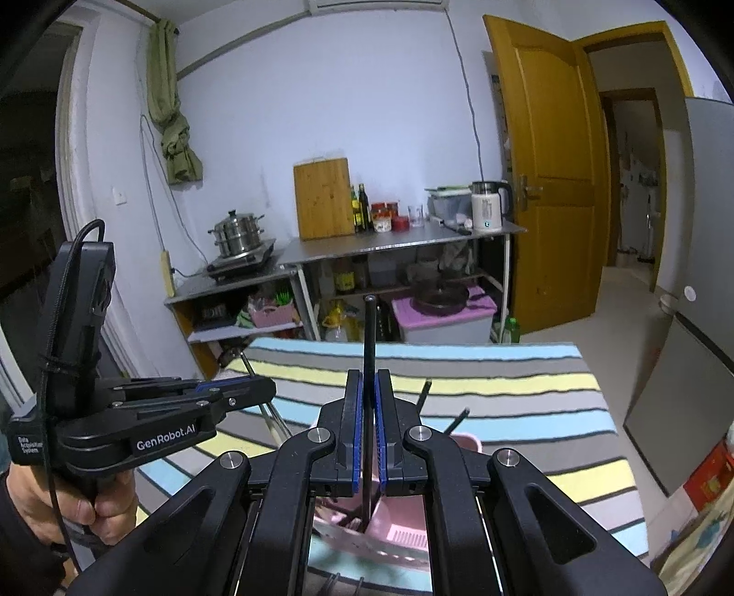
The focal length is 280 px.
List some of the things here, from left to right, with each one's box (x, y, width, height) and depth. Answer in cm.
- stainless steel pot: [208, 210, 56, 48], 124.5 cm
- pink plastic basket: [250, 300, 46, 28], 128.3 cm
- wooden cutting board: [294, 158, 60, 82], 145.3 cm
- dark glass bottle: [359, 183, 15, 48], 147.5 cm
- pink plastic basket: [365, 433, 116, 119], 23.4 cm
- black frying pan: [411, 280, 75, 36], 139.1 cm
- clear plastic container: [429, 188, 42, 33], 137.3 cm
- white electric kettle: [471, 181, 42, 51], 112.8 cm
- wooden door: [484, 16, 126, 316], 111.2 cm

